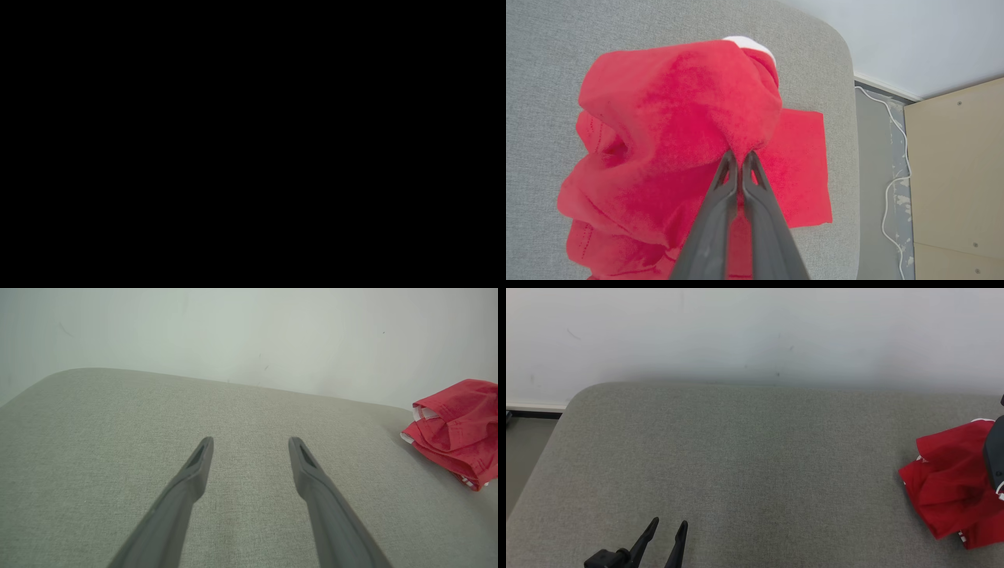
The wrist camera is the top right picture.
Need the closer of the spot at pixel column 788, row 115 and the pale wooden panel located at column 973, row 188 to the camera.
spot at pixel column 788, row 115
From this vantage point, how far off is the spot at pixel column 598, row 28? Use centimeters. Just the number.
22.1
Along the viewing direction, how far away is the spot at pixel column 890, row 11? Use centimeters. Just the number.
51.5
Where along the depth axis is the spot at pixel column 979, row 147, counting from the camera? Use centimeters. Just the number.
76.3
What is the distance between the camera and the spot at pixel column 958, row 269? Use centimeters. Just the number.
77.8
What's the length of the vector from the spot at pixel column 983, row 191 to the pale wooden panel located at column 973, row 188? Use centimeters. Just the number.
3.0
